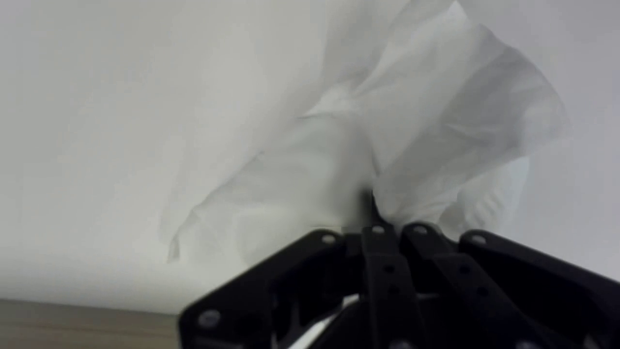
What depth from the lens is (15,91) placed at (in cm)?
20.4

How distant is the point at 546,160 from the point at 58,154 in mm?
272

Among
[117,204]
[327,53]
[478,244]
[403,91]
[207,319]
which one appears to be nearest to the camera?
[207,319]

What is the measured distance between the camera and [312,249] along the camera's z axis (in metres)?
0.113

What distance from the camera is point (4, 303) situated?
219mm

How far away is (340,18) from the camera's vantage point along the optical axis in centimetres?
18.6

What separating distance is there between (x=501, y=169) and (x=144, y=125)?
7.28 inches

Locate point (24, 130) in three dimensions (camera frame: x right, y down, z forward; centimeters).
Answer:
(-16.7, -2.7, 20.7)

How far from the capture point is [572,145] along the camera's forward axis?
0.610 feet

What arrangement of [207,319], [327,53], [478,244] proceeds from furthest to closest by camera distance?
[327,53], [478,244], [207,319]

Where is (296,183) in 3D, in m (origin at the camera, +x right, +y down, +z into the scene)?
(-0.007, 0.003, 0.159)

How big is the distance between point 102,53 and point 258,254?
0.143 meters

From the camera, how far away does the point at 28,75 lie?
0.203 metres

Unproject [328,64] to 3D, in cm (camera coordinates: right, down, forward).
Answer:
(0.8, -5.9, 18.8)

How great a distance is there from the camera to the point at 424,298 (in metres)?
0.097

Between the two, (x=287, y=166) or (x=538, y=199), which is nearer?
(x=287, y=166)

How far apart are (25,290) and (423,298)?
24.4 centimetres

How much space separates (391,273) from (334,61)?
0.126 m

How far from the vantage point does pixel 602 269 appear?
19.3 cm

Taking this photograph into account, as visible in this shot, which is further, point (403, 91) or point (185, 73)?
point (185, 73)

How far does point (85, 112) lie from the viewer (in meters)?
0.203

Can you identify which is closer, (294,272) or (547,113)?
(294,272)

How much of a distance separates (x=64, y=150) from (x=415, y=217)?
0.652ft
